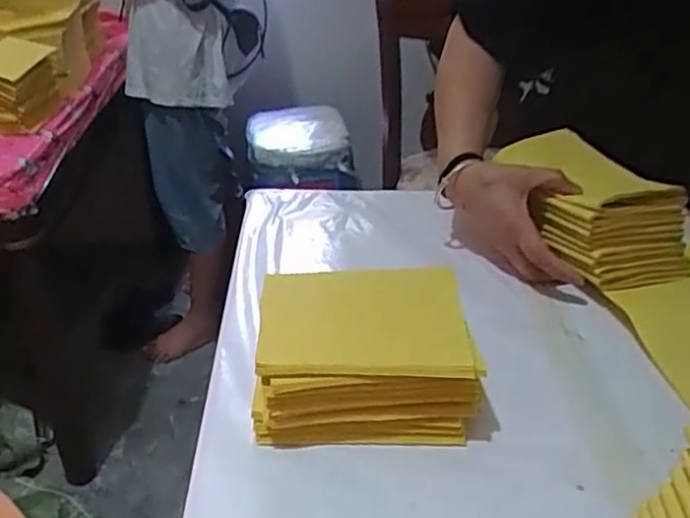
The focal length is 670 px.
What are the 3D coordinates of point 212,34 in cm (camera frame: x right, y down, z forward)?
(-30.1, -50.6, 149.8)

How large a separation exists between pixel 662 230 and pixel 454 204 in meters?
0.206

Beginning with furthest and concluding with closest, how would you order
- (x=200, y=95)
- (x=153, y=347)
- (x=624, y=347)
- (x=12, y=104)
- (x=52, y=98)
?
(x=153, y=347) → (x=200, y=95) → (x=52, y=98) → (x=12, y=104) → (x=624, y=347)

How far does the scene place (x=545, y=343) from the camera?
63.0 centimetres

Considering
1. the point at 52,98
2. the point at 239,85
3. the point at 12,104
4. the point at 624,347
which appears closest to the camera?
the point at 624,347

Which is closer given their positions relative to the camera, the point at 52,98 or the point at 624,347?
the point at 624,347

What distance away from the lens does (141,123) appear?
162.2cm

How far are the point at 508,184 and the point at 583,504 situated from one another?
317 mm

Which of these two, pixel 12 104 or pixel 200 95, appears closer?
pixel 12 104

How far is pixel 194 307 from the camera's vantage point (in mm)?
2123

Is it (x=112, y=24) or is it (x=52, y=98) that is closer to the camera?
(x=52, y=98)

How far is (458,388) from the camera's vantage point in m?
0.512

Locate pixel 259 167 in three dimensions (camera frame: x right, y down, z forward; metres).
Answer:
(-0.248, -0.264, 1.926)

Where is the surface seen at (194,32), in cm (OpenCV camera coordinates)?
(-34.0, -51.0, 149.2)

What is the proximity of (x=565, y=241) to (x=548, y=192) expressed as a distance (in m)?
0.052

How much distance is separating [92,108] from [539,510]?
1232 mm

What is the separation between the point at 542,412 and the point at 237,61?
4.485 ft

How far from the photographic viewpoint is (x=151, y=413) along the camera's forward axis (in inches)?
70.48

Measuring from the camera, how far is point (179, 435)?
163.1cm

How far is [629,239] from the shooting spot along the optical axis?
2.206ft

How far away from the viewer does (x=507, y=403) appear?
568 millimetres

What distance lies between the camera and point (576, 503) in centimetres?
49.0

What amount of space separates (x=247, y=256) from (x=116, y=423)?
1222mm
